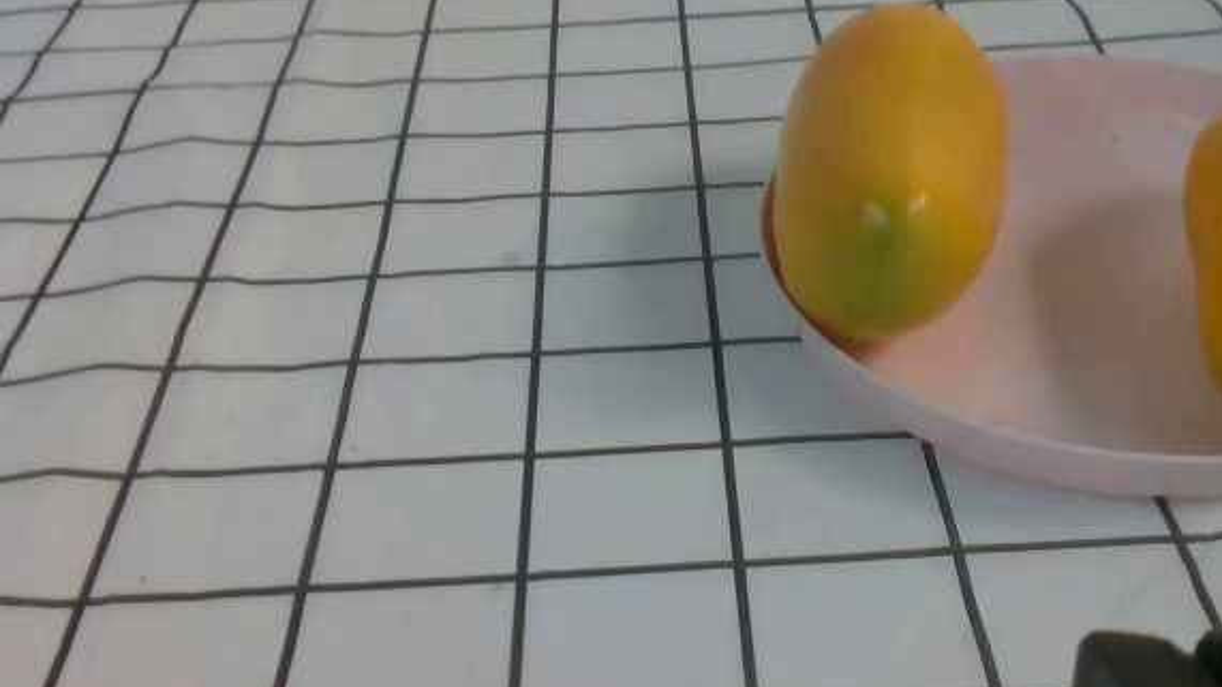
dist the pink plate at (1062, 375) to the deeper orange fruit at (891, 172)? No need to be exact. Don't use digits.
seven centimetres

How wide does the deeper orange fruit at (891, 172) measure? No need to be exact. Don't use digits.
five centimetres

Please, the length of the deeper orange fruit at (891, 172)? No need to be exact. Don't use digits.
nine centimetres

